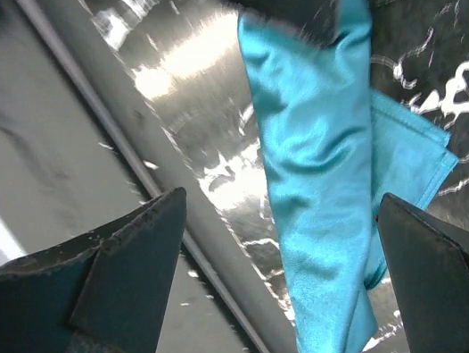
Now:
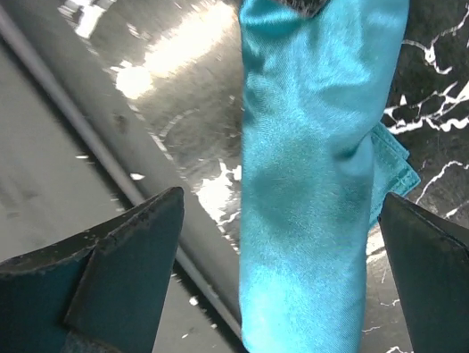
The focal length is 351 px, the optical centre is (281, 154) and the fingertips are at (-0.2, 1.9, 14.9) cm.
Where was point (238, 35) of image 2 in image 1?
[238, 52]
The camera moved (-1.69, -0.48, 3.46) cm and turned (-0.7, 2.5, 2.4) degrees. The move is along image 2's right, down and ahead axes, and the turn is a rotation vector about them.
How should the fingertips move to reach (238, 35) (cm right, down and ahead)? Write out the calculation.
In image 1: (238, 52)
Lens distortion: small
Corrected for the turn = (238, 52) rotated by (0.7, -2.5, -2.4) degrees = (218, 49)
Parallax in x = 218 − 238 = -20 px
Pixels from centre = 218 − 281 = -63 px
Depth = (focal length × move right − pixels from centre × move ahead) ÷ parallax = (351 × (-1.69) − (-63) × 3.46) ÷ (-20) = (-593.19 − (-217.98)) ÷ (-20) = -375.21 ÷ (-20) = 18.8 cm
Right of the camera = (x − centre x) × depth ÷ focal length = (238 − 281) × 18.8 ÷ 351 = -2.3 cm
Down from the camera = (y − centre y) × depth ÷ focal length = (35 − 154) × 18.8 ÷ 351 = -6.4 cm
From the fingertips = (right, down, depth) − fingertips = (-2.3, -6.4, 18.8) − (-0.2, 1.9, 14.9) = (-2.1, -8.3, 3.9) cm
Between the fingers? no
